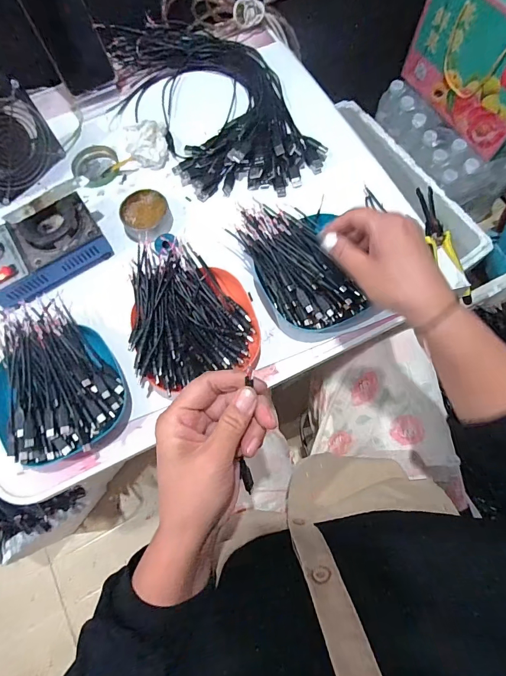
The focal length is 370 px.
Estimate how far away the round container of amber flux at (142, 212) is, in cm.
49.4
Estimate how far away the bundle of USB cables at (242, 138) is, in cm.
54.1
